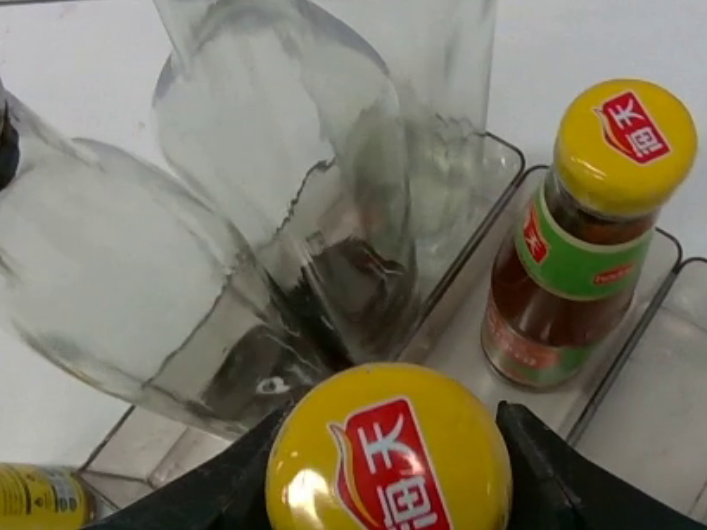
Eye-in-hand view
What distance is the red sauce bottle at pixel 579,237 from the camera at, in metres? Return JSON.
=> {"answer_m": 0.182}
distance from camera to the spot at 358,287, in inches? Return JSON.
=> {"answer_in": 9.0}
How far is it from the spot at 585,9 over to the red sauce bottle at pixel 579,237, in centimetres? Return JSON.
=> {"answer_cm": 27.1}
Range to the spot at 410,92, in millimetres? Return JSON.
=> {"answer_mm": 201}
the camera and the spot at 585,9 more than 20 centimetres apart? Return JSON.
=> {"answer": true}
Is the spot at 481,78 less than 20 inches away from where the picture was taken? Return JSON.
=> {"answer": true}
